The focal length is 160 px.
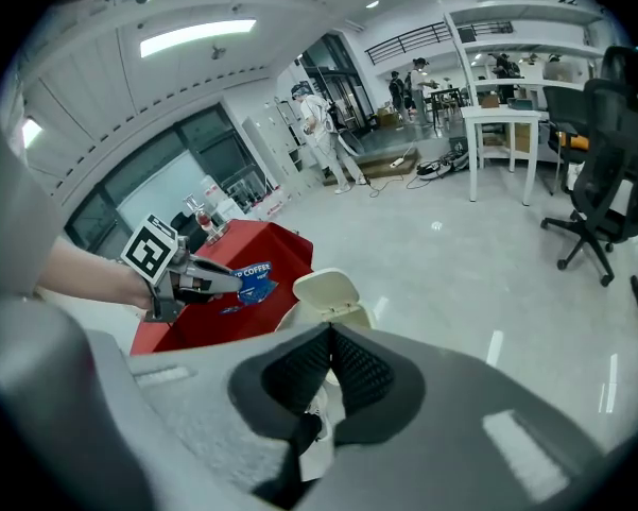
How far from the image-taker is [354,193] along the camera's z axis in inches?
87.66

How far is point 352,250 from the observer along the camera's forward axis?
1407 mm

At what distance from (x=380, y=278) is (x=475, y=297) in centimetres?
60.1

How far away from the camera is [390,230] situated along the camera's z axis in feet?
4.45

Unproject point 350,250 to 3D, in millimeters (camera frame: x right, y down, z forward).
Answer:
(285, -47, 1420)

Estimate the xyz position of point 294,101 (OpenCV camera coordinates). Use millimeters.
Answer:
(-537, -3010, 2383)

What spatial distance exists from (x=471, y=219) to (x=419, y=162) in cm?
164.6

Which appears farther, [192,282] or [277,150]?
[277,150]

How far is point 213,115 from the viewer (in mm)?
2176

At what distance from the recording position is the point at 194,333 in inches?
14.44

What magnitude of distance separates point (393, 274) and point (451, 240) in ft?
1.69

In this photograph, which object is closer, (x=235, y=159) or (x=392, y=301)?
(x=392, y=301)

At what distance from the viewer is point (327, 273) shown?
450 millimetres

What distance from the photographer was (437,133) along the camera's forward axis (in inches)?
73.11

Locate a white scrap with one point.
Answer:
[316, 449]

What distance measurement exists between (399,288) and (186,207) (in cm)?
336.8

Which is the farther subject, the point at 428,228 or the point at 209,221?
the point at 428,228

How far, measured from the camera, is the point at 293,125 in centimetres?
250.5
